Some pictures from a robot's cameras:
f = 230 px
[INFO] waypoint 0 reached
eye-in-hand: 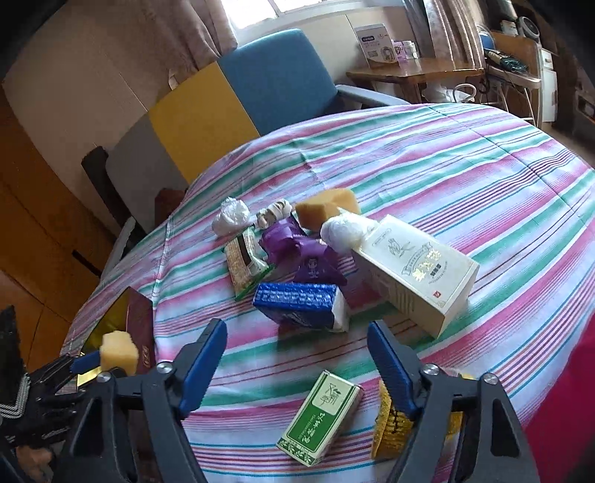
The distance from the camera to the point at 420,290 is 14cm.
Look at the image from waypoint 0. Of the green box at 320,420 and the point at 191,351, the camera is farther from the green box at 320,420.
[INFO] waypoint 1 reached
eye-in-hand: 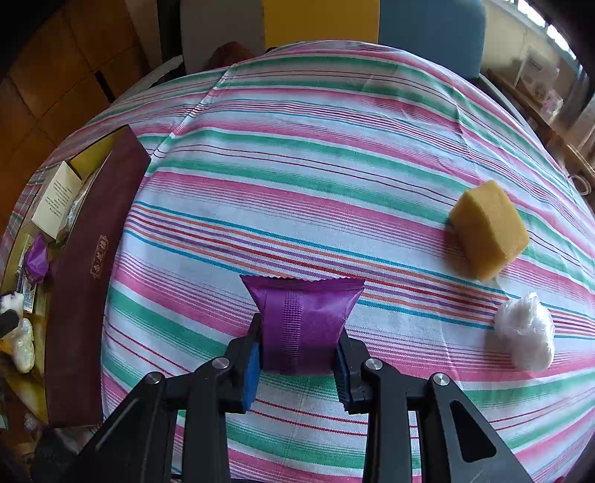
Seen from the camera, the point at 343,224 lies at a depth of 16cm.
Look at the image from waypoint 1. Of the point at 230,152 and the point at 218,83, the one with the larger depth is the point at 218,83.
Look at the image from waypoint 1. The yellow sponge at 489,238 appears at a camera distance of 11cm.
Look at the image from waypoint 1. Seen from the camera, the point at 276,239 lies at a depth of 15cm.
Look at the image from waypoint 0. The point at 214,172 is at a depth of 49cm.
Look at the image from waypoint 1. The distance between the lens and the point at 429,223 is 15cm.
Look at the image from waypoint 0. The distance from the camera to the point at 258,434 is 16cm.
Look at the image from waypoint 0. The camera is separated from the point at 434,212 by 23cm.
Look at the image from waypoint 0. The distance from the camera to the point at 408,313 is 17cm.
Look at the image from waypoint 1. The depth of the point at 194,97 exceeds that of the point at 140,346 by 14cm.
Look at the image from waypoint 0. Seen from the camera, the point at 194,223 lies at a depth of 45cm.
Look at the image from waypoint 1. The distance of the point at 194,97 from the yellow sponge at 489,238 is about 40cm.
